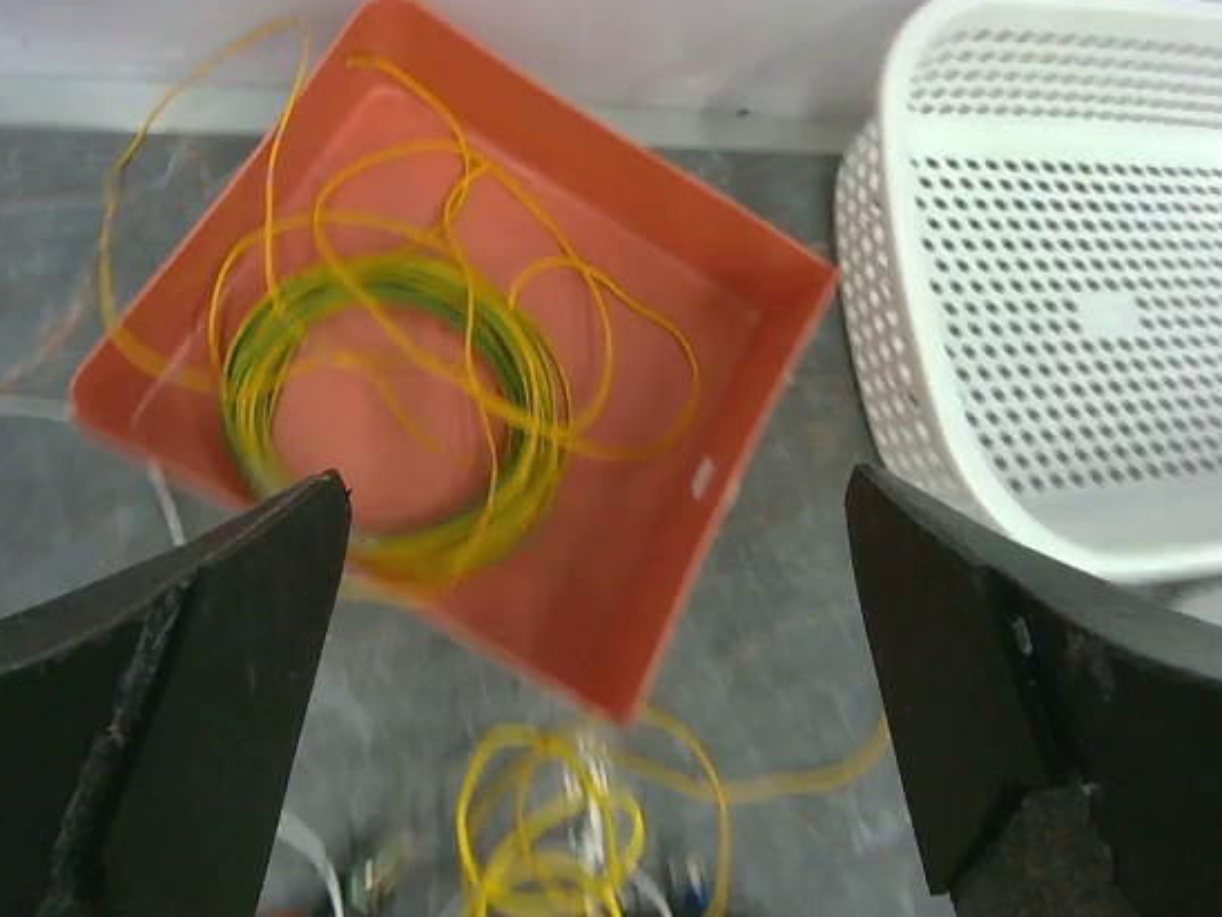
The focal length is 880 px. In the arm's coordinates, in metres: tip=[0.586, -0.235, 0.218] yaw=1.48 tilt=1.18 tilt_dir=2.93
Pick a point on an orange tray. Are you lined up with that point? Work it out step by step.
Orange tray: at (580, 605)
Going straight down, the gripper lands at: (465, 569)
Gap right in the image ≈ 0.047 m
Gap up in the image ≈ -0.011 m
Image right, in the arm's axes = (cos(yaw), sin(yaw)) = (cos(1.48), sin(1.48)) = (0.091, 0.996)
Image up, in the arm's axes = (-sin(yaw), cos(yaw)) = (-0.996, 0.091)
Move = gap right × image right + gap up × image up = 0.047 × (0.091, 0.996) + (-0.011) × (-0.996, 0.091) = (0.015, 0.046) m
Goal = tip + move = (0.586, -0.235) + (0.015, 0.046) = (0.601, -0.189) m
Length of the move = √(0.015² + 0.046²) = 0.048 m
Lined up (within 0.02 m)? 0.048 ≥ 0.02, so no
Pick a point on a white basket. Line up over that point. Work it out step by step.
White basket: at (1071, 208)
Going straight down, the gripper lands at: (465, 569)
Gap right in the image ≈ 0.306 m
Gap up in the image ≈ 0.191 m
Image right, in the arm's axes = (cos(yaw), sin(yaw)) = (cos(1.48), sin(1.48)) = (0.091, 0.996)
Image up, in the arm's axes = (-sin(yaw), cos(yaw)) = (-0.996, 0.091)
Move = gap right × image right + gap up × image up = 0.306 × (0.091, 0.996) + 0.191 × (-0.996, 0.091) = (-0.162, 0.322) m
Goal = tip + move = (0.586, -0.235) + (-0.162, 0.322) = (0.424, 0.087) m
Length of the move = √((-0.162)² + 0.322²) = 0.360 m
Lined up before the move (within 0.02 m)? 0.360 ≥ 0.02, so no
